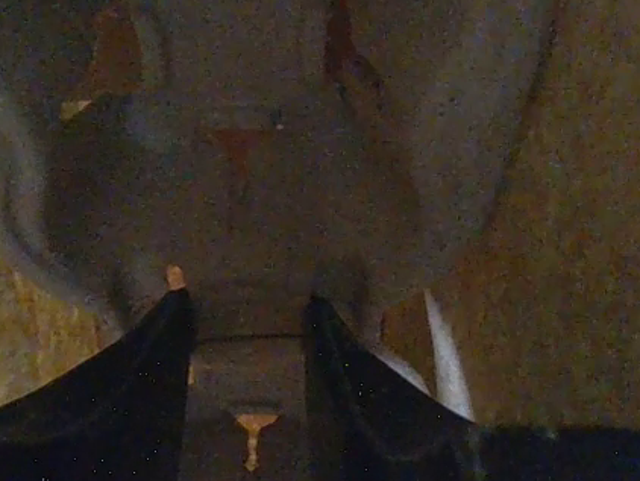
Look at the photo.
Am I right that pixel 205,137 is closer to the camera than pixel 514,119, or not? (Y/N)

N.

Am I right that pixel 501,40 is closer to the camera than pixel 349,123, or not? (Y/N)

Y.

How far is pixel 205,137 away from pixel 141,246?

Somewhere around 3.2cm.

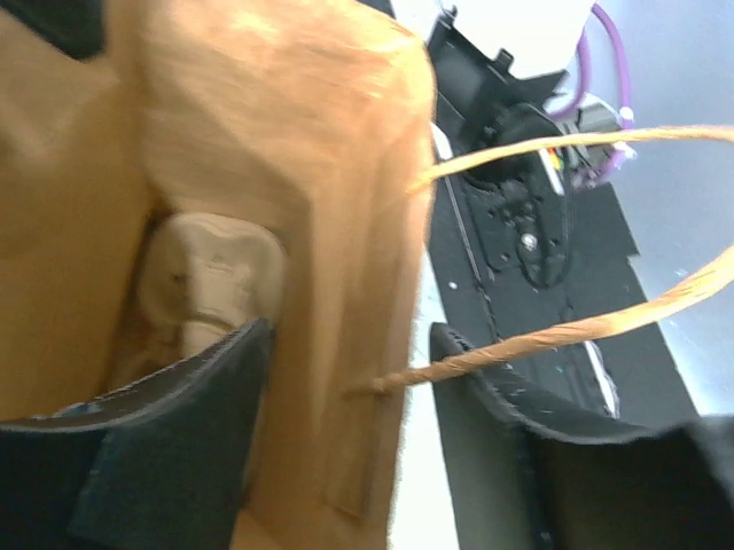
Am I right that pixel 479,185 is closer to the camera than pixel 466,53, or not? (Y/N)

N.

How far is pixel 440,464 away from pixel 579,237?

Somewhere around 21.3cm.

